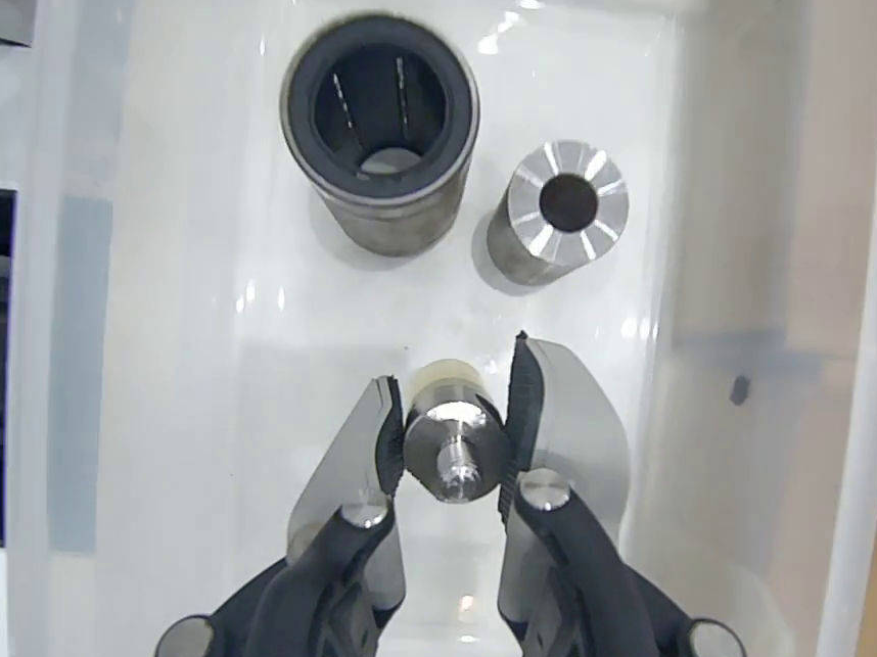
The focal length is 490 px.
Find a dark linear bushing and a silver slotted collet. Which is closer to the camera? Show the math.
Dark linear bushing: pixel (379, 157), depth ≈ 18.9 cm
Silver slotted collet: pixel (556, 214), depth ≈ 15.3 cm
Depths: 15.3 < 18.9
Closer: silver slotted collet
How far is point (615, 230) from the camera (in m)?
0.15
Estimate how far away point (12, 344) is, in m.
0.09
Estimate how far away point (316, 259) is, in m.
0.19
